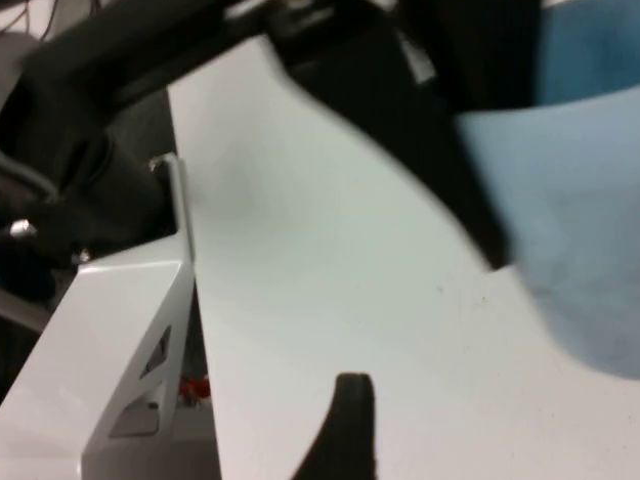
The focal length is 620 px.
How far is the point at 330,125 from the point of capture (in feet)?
1.835

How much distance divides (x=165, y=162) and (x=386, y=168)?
0.685ft

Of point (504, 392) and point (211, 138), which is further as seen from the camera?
point (211, 138)

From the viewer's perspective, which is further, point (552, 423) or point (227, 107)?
point (227, 107)

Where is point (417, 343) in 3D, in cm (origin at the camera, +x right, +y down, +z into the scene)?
(6.9, 7.4, 44.3)

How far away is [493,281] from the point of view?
0.444 meters

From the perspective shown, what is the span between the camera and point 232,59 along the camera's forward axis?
63.9 centimetres

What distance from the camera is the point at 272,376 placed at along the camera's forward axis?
470 millimetres

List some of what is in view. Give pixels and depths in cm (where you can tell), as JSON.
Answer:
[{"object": "white bracket", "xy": [144, 302], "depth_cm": 54.9}, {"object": "cup", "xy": [573, 220]}]

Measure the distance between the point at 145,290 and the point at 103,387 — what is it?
0.105m

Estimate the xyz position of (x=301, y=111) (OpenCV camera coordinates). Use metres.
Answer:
(-0.017, -0.120, 0.577)

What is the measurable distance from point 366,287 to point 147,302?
0.666ft

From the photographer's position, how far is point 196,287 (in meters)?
0.562

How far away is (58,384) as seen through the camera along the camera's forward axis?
1.920 ft

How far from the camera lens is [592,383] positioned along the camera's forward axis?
0.396m

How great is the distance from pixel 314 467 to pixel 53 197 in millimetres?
442

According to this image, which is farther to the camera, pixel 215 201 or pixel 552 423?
pixel 215 201

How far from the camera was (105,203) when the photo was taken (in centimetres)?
49.9
